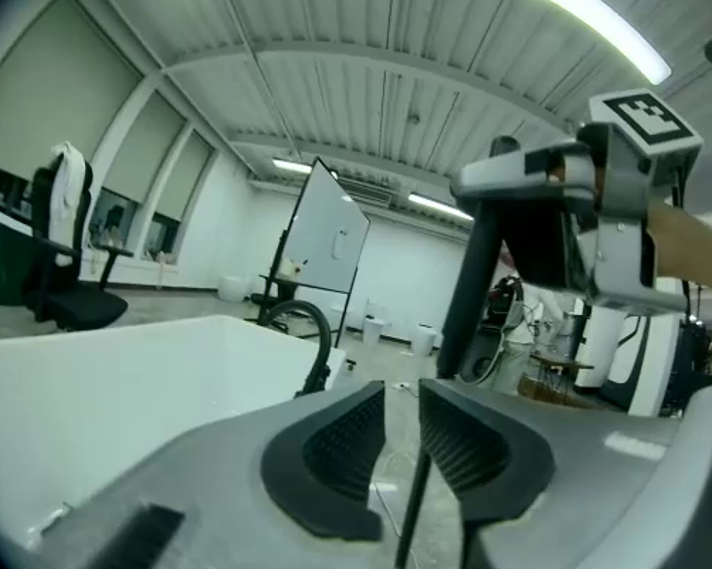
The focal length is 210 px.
Which is further into the scene, the surface at <448, 126> or the surface at <370, 310>? Tell me briefly.
Answer:
That's the surface at <370, 310>.
What's the as-the-crow-flies distance from the surface at <370, 310> to the surface at <270, 277>? (Unit: centimetres) Tell me briefly.
Answer:
About 317cm apart.
Let me know how far beyond the surface at <270, 277> the surface at <341, 216> sits along the viewing direction. (Unit: centimetres) Tell me briefly.
Answer:
Around 54cm, I think.
What's the z-distance of the surface at <282, 223> from the camera? (Unit: centimetres) Tell me briefly.
Answer:
462cm, roughly.
Depth check: which is nearer the camera, the surface at <312, 195> or the surface at <311, 111>? Tell me briefly.
Answer:
That would be the surface at <312, 195>.
